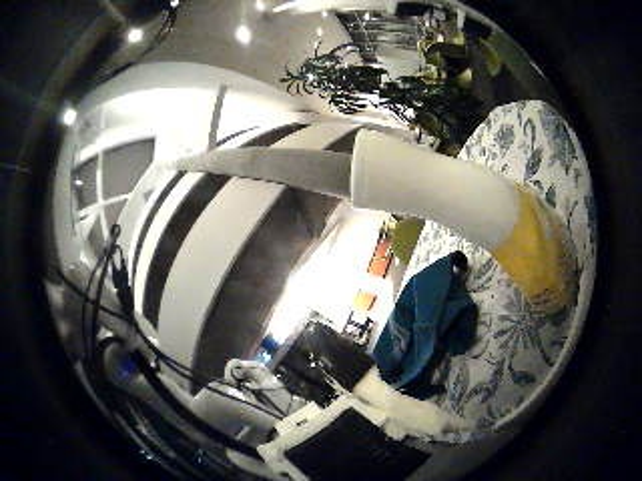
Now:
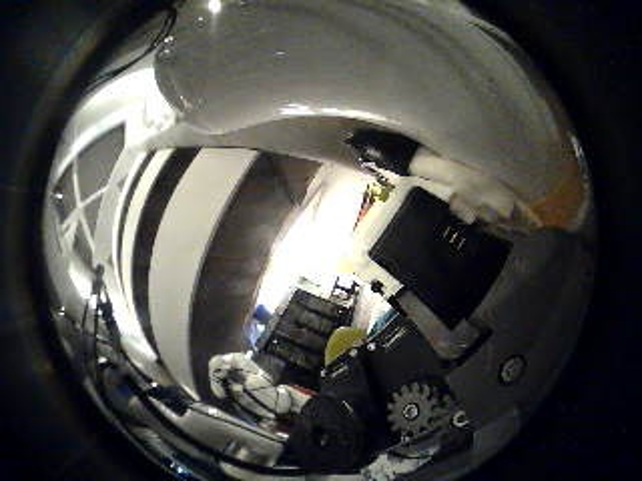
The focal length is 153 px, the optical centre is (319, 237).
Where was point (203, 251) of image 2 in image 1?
[225, 270]
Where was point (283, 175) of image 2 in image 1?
[304, 208]
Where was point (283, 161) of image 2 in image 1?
[306, 195]
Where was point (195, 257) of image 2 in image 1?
[217, 274]
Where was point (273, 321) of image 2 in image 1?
[283, 350]
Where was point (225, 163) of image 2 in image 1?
[254, 193]
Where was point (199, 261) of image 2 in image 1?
[220, 279]
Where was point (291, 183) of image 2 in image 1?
[311, 215]
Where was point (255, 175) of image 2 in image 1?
[280, 206]
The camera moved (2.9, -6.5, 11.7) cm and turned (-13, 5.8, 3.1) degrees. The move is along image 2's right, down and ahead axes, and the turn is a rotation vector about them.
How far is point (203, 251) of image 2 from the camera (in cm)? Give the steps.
In image 1: (225, 270)
Lens distortion: too large to triangulate
Depth by eye ≈ 150.9 cm
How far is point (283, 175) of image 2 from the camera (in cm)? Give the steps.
In image 1: (304, 208)
Lens distortion: small
With the camera's turn undone = (304, 208) rotated by (13, -5.8, -3.1) degrees = (284, 170)
Disparity in y = 170 − 175 = -5 px, too small to triangulate
Depth by eye ≈ 231.8 cm
